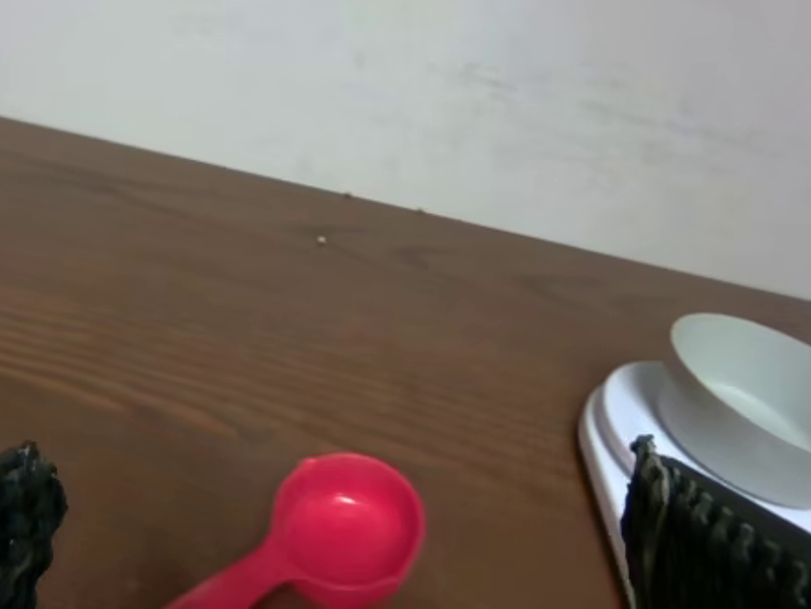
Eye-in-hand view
> Give the sideways, vertical and forward/back distances from the fingertips to the red scoop. Use cm. No need to be exact. Tell me briefly.
0 centimeters left, 15 centimeters down and 11 centimeters forward, gripper frame.
> Depth estimate for the bowl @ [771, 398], please. Use cm. No need to be exact. Tell me briefly.
36 centimeters.
> Compute the depth of the white scale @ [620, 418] in camera coordinates. Use cm. No need to be exact. Answer in a sentence.
The white scale sits about 34 centimeters away.
> Could you tell me how far to the left or right the bowl is from the fingers, in cm? No need to be exact. Tell me briefly.
Looks like 26 centimeters right.
